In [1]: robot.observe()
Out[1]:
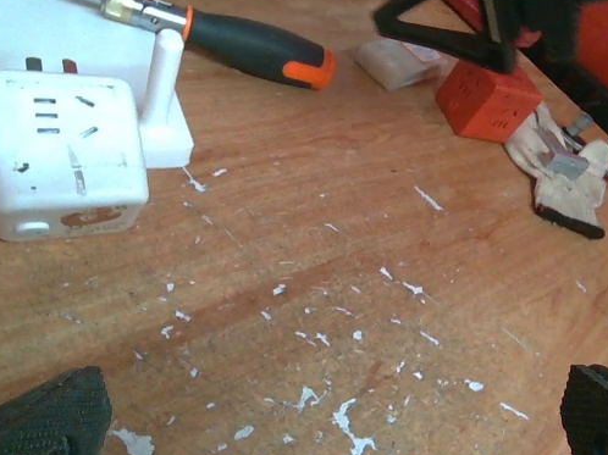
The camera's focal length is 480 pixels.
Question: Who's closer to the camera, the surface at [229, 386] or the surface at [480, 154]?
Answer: surface at [229, 386]

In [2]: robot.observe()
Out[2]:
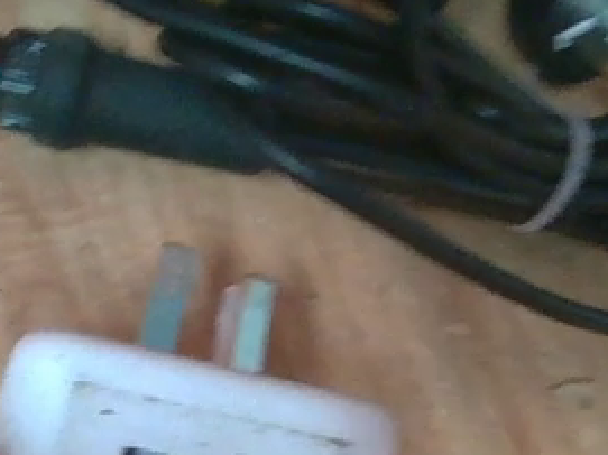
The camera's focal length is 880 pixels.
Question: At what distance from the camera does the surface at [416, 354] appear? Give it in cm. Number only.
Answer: 18.9

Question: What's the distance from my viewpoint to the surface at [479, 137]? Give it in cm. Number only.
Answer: 16.7

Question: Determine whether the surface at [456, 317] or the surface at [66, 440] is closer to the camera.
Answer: surface at [66, 440]

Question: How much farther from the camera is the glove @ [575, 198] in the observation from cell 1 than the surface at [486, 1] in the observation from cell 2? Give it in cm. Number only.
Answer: 21.4

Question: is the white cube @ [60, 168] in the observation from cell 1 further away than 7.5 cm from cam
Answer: Yep

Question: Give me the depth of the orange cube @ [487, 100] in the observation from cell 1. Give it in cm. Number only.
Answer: 39.6

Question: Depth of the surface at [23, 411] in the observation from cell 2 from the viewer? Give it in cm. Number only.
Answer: 11.2

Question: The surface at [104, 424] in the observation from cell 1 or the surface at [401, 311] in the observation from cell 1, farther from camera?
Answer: surface at [401, 311] in the observation from cell 1

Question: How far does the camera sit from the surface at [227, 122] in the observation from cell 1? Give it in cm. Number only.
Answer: 32.5

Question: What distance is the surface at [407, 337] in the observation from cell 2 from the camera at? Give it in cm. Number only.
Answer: 18.9

